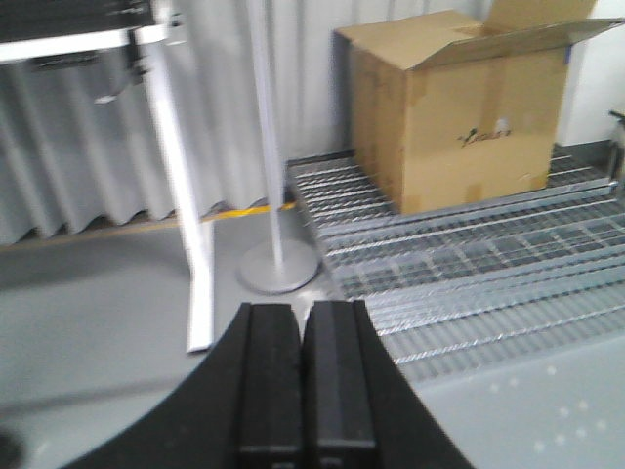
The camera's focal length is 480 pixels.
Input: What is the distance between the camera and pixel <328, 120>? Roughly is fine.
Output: Roughly 202cm from the viewpoint.
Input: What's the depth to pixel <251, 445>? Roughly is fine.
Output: Approximately 8cm.
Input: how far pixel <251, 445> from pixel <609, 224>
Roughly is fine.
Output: Somewhere around 170cm.
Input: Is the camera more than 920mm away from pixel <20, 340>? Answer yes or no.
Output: Yes
